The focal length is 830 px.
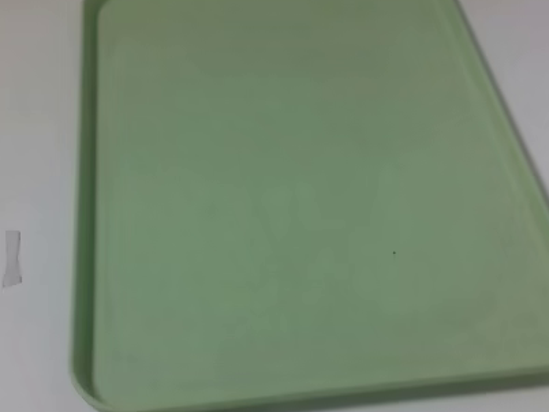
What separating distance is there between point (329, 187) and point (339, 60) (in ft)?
0.38

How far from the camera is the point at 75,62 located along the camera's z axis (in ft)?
1.91

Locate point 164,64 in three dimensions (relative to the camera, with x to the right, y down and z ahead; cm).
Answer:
(-7.6, -9.8, 57.7)

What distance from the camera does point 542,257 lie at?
0.47 m

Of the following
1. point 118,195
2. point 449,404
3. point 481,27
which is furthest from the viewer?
point 481,27

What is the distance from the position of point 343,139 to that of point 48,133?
190 millimetres

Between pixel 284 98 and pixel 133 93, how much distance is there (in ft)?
0.33

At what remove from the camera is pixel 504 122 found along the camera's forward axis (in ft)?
1.74

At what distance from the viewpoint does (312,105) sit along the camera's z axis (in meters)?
0.55

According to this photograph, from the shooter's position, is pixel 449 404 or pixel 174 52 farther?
pixel 174 52

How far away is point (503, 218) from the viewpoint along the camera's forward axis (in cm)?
48.6

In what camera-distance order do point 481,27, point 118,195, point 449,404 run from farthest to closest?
point 481,27 → point 118,195 → point 449,404

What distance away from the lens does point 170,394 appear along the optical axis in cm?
41.3

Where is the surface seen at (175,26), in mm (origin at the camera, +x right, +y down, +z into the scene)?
(-72, -129, 605)

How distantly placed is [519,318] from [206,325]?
163 mm

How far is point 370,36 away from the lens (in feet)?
1.95

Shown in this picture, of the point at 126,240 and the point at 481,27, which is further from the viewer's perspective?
the point at 481,27

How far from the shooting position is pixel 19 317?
445 millimetres

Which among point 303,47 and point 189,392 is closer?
point 189,392

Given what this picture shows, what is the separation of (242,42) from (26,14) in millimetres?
165

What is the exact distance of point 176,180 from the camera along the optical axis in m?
0.51

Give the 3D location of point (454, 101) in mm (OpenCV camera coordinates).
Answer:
(115, -67, 550)

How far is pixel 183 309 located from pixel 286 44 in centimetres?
22.8
